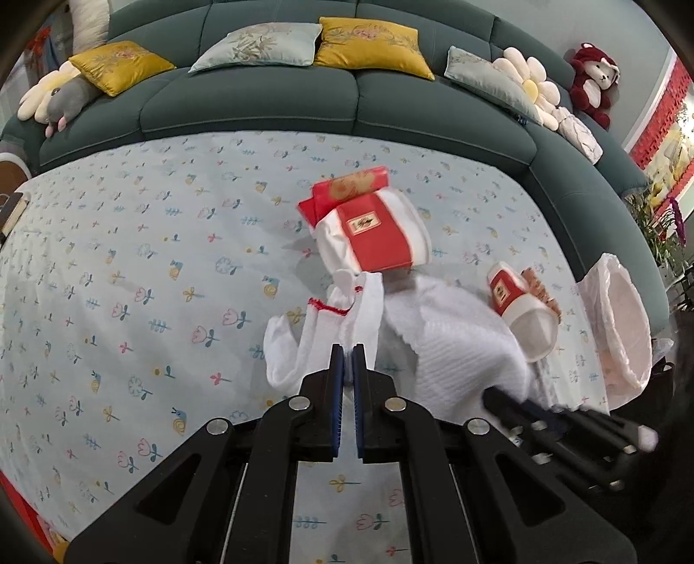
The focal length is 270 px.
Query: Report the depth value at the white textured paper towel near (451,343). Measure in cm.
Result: Approx. 15.0 cm.
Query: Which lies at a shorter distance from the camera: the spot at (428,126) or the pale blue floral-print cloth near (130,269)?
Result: The pale blue floral-print cloth near (130,269).
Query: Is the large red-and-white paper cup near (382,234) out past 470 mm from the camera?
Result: No.
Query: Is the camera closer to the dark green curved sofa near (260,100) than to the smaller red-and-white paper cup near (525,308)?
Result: No.
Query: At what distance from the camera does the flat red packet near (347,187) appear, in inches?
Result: Approx. 9.3 in.
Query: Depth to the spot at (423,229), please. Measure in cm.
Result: Approx. 22.9 cm.
